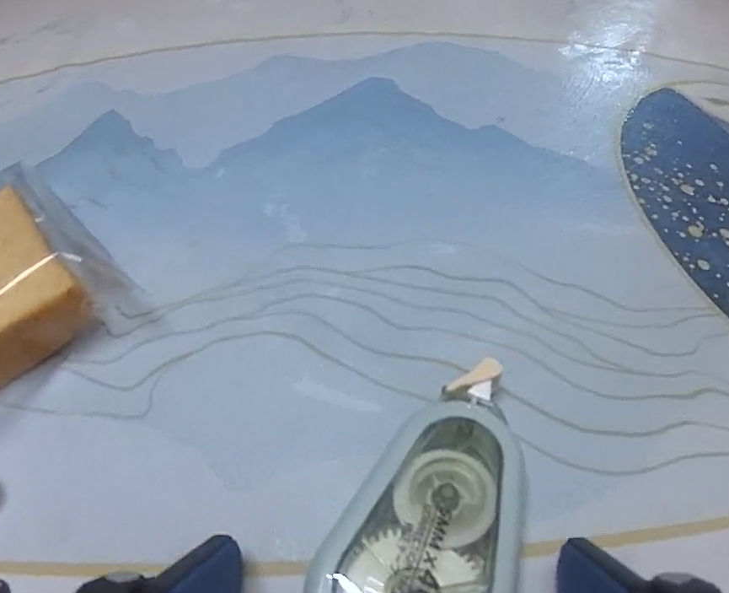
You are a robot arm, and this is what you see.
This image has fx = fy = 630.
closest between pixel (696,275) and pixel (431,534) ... Pixel (431,534).
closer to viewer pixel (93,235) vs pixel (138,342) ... Pixel (138,342).
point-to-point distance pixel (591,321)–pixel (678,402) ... 0.041 m.
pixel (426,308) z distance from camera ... 0.210 m.
